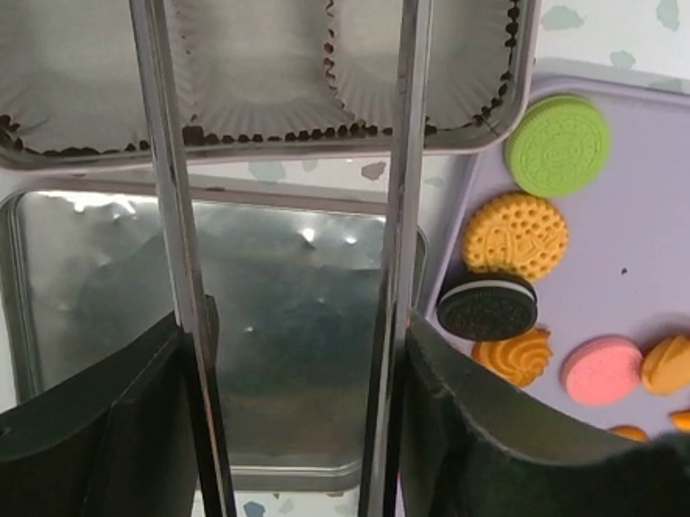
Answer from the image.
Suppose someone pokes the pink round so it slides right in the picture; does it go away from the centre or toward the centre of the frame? away from the centre
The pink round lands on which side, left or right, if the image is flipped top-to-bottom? right
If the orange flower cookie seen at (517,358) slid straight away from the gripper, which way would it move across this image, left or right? right
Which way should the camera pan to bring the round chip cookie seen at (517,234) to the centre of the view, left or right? right
